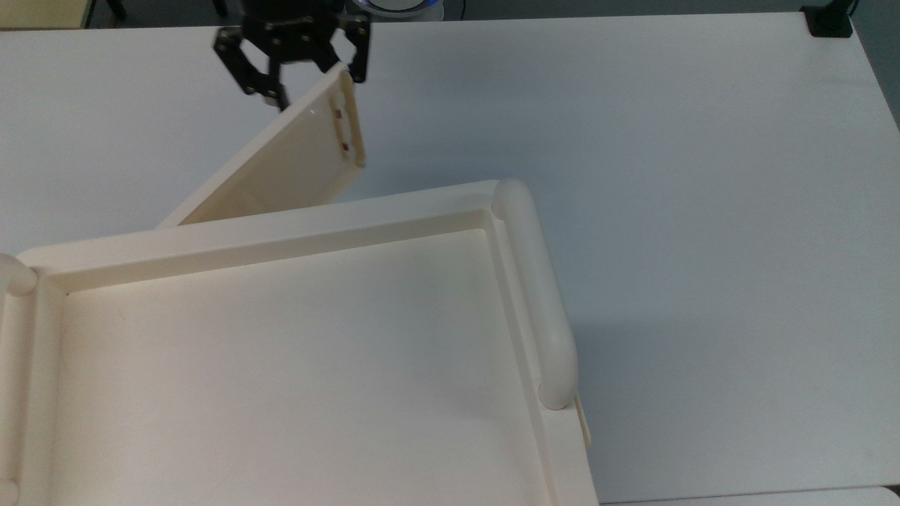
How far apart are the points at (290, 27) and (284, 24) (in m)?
0.006
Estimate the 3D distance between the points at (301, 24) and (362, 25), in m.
0.052
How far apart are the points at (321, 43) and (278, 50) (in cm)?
3.8
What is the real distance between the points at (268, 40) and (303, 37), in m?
0.030
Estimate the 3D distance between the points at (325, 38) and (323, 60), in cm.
2.0
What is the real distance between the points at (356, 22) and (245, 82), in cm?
11.9
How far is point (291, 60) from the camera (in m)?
0.566
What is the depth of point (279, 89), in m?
0.595
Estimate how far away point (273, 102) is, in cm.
60.3
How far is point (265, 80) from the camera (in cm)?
58.9
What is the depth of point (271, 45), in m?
0.544
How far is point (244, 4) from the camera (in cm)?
50.8
